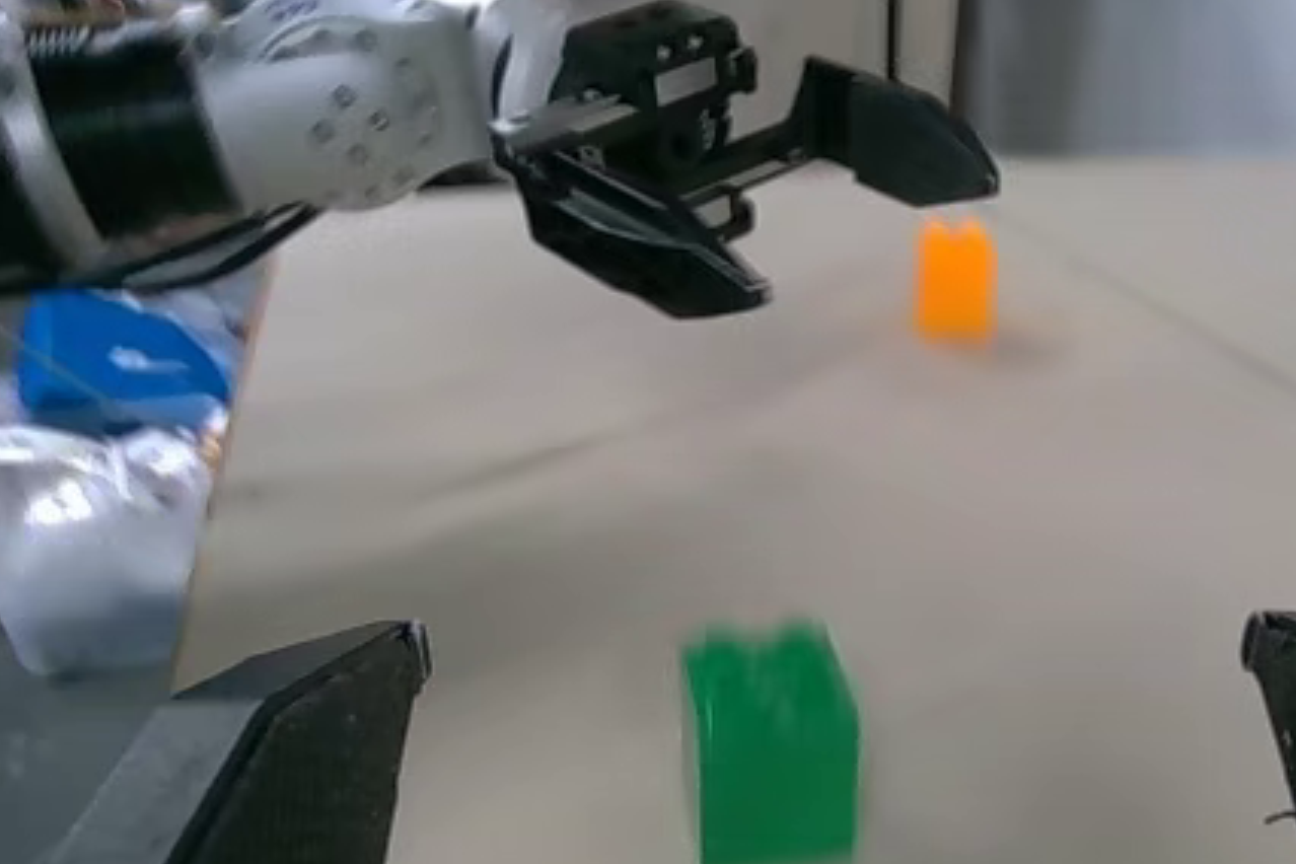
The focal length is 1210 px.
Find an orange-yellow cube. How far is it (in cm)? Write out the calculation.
Pixel: (959, 275)
Edges: (914, 281), (996, 281)
Size in pixels = 996 - 914 = 82 px
Physical size: about 3.5 cm
Distance = focal length * physical size / size in pixels = 1210 * 3.5 / 82 = 51.6 cm
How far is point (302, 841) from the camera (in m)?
0.076
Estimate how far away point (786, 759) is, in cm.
23.2
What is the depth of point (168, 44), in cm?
32.0
